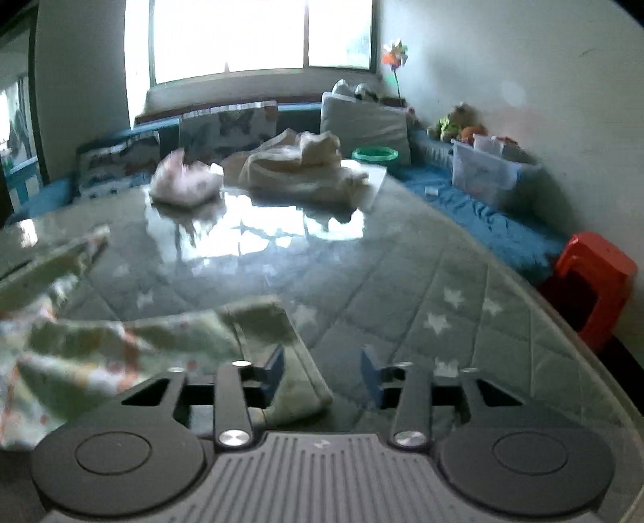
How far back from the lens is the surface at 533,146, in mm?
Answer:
1110 mm
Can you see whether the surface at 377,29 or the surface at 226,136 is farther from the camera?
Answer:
The surface at 377,29
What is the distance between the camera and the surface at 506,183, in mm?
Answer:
1114 mm
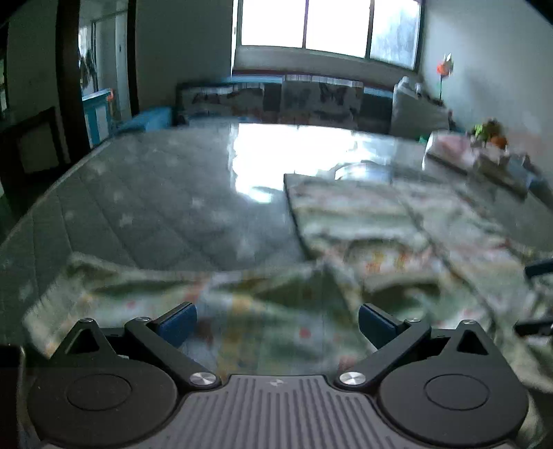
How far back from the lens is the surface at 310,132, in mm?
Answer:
555 mm
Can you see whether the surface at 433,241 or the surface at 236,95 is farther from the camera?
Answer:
The surface at 236,95
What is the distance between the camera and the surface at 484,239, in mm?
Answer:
272 mm
